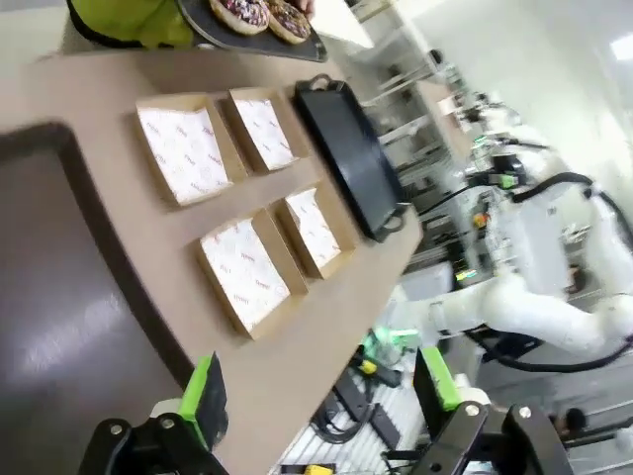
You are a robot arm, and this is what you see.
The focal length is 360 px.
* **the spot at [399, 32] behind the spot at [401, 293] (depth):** 91.0 in
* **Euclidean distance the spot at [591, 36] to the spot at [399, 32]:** 86.5 in
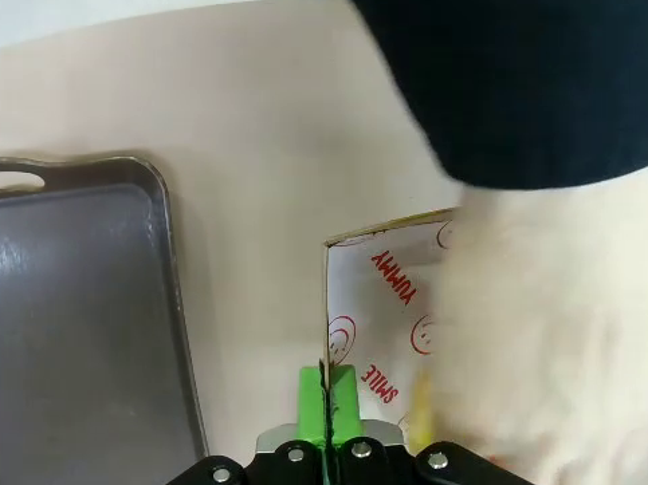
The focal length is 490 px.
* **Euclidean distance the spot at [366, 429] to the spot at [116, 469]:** 14.2 in
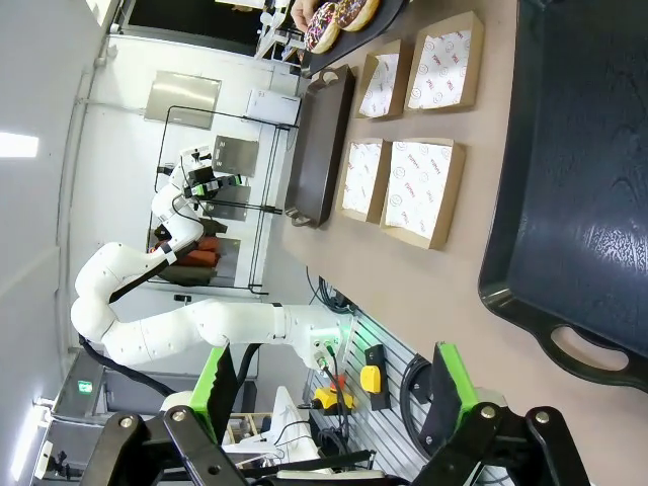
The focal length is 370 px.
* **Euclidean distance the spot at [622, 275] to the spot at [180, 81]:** 164.7 in
